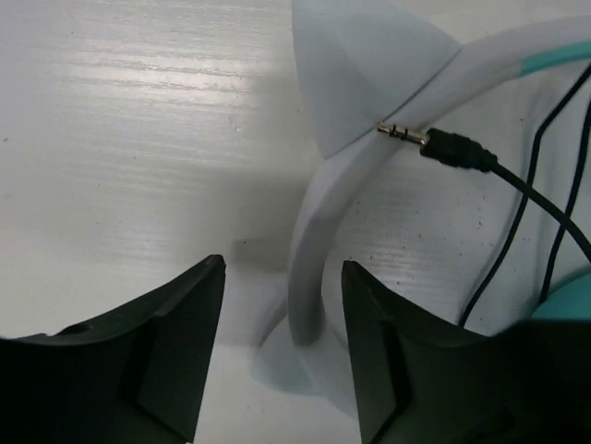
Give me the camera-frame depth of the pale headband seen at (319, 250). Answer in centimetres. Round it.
15 cm
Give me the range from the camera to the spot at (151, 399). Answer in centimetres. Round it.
8 cm
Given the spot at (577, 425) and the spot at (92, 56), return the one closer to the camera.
the spot at (577, 425)
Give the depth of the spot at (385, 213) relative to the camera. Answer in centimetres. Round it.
16 cm
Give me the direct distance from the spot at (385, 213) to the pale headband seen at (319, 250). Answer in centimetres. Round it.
4 cm
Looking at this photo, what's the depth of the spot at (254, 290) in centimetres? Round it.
17 cm
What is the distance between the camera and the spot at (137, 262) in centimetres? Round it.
17 cm
